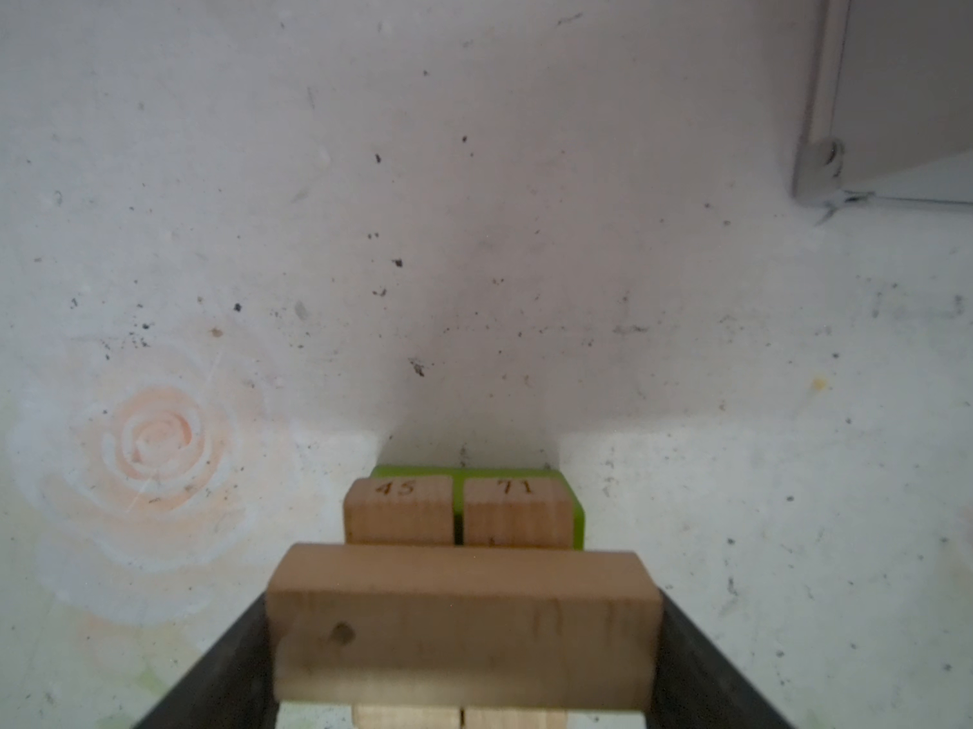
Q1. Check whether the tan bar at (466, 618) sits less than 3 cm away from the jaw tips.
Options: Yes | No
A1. Yes

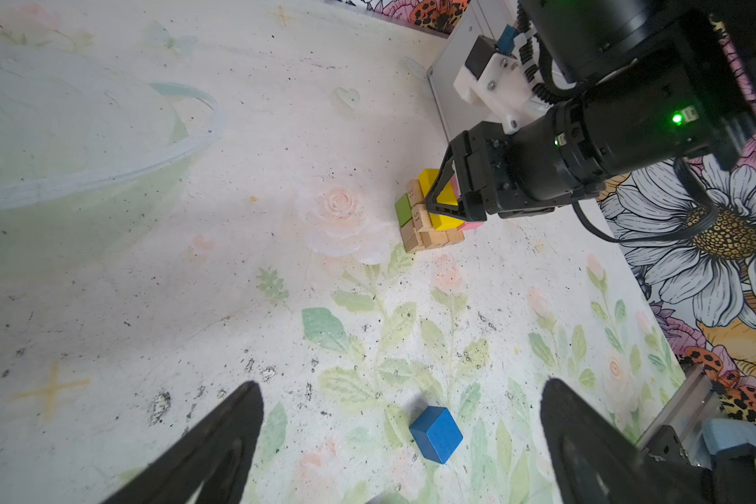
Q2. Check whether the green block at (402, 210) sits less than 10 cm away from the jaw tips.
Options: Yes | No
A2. No

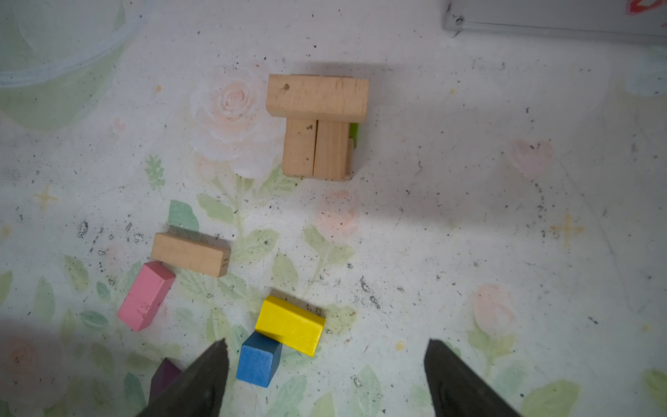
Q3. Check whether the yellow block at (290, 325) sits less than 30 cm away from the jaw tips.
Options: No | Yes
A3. Yes

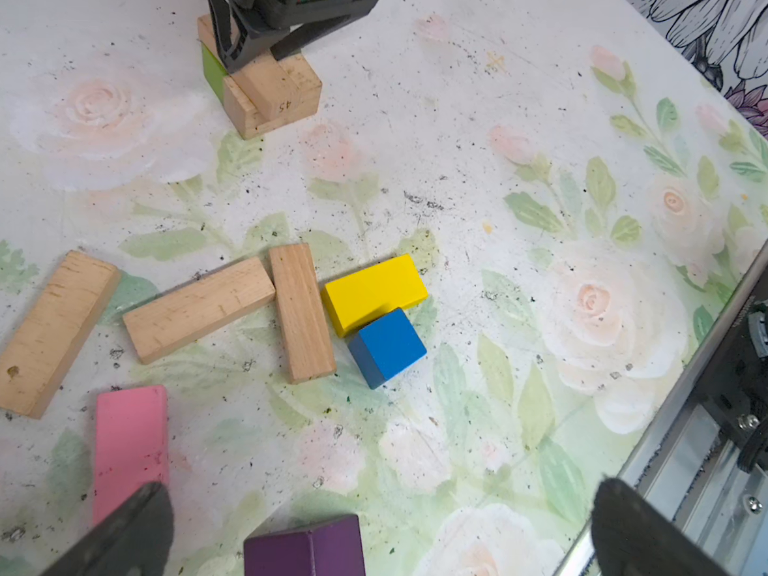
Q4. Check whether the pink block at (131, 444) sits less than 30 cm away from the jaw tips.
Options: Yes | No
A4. Yes

